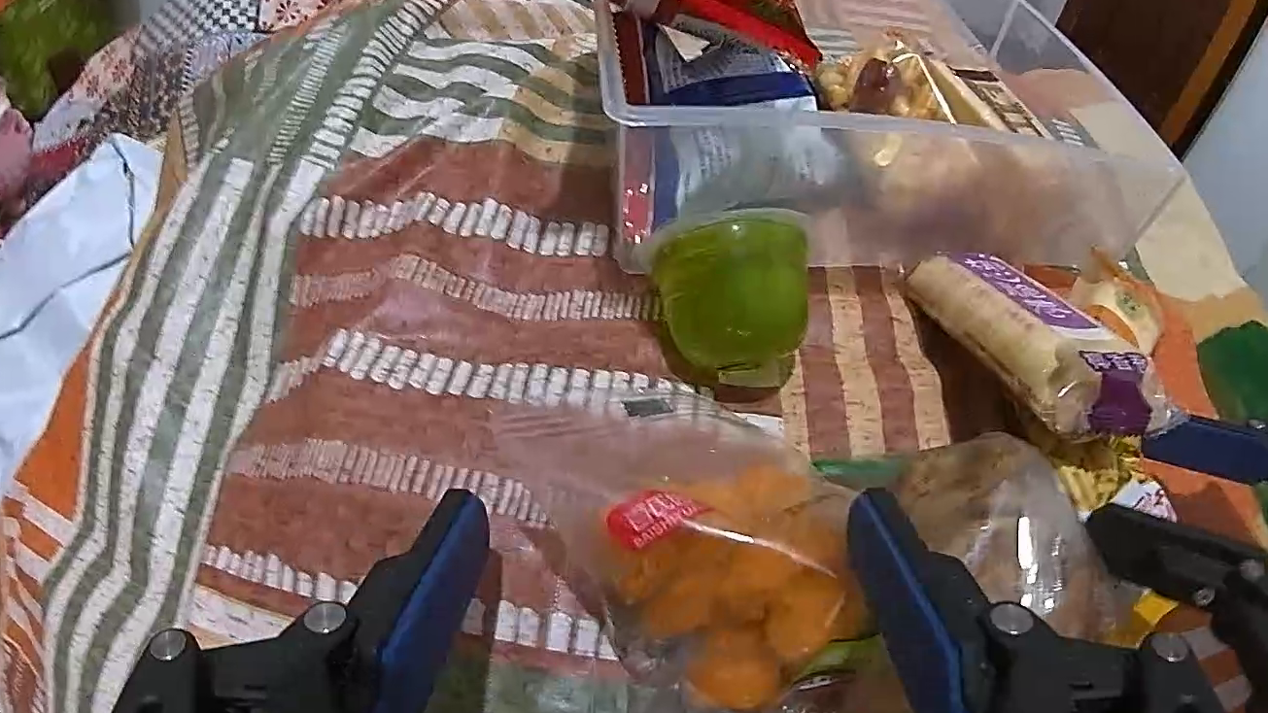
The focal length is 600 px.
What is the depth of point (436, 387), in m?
0.17
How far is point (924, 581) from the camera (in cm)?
8.2
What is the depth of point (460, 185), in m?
0.22
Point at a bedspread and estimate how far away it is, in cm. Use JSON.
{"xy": [375, 255], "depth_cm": 20.3}
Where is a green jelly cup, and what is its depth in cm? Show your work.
Position in the image: (731, 278)
Opposite edges: (729, 213), (729, 384)
Span in the image = 384 - 213 = 171 px
Physical span ~ 5.2 cm
Depth = focal length * physical span / span in the image = 600 * 5.2 / 171 = 18.2 cm
